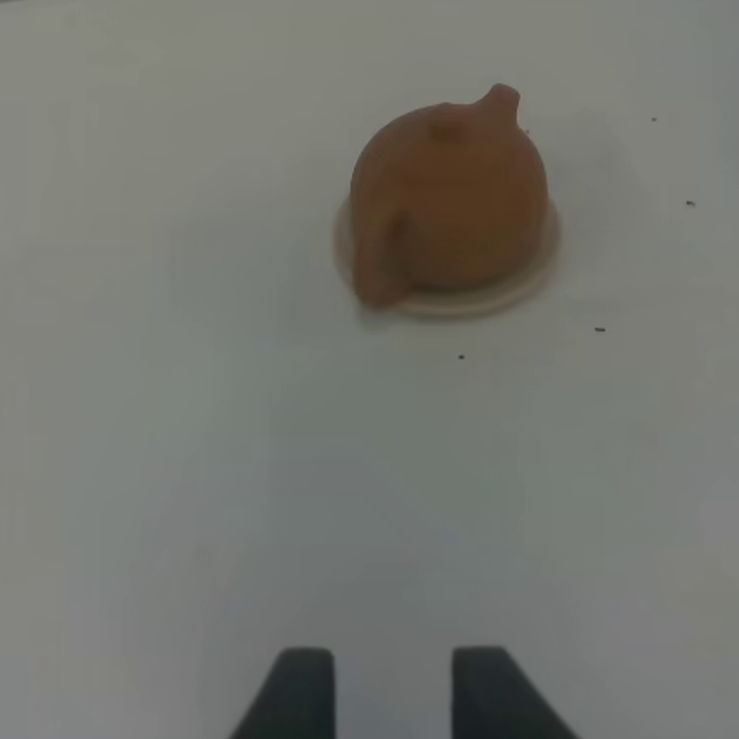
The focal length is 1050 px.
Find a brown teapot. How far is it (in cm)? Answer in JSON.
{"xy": [450, 184], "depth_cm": 45.3}
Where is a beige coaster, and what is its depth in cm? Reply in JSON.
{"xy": [488, 300], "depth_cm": 47.1}
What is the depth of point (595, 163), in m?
0.513
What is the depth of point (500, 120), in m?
0.459
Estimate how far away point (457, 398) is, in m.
0.444
